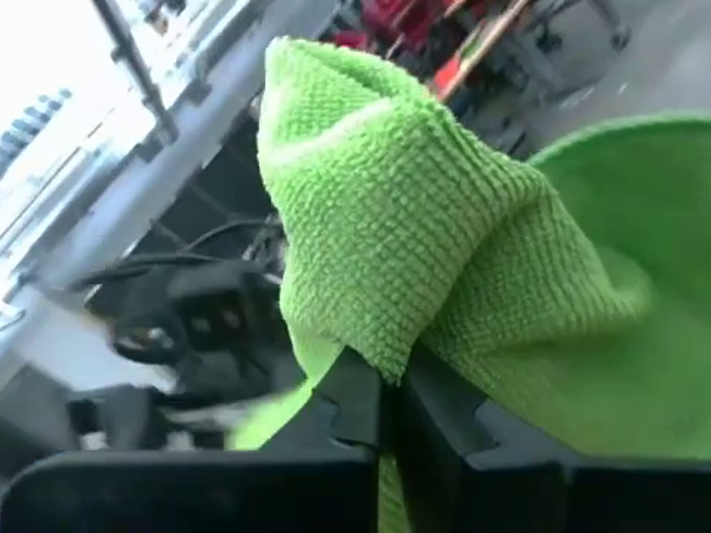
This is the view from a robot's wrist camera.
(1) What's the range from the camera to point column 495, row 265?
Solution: The camera is 9.6 centimetres from point column 495, row 265.
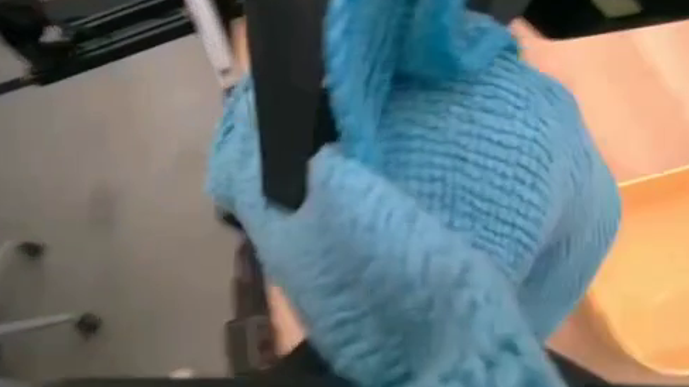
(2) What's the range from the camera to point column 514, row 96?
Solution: The camera is 8.4 centimetres from point column 514, row 96.
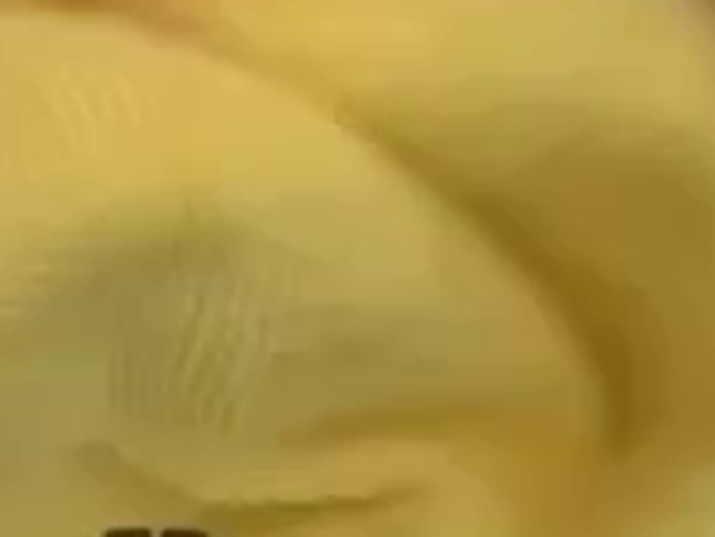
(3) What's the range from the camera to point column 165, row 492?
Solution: The camera is 13.7 centimetres from point column 165, row 492.
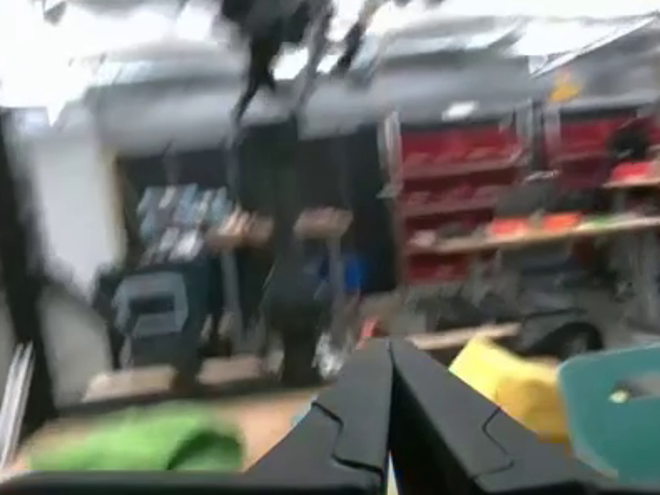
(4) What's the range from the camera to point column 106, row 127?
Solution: The camera is 500.7 centimetres from point column 106, row 127.
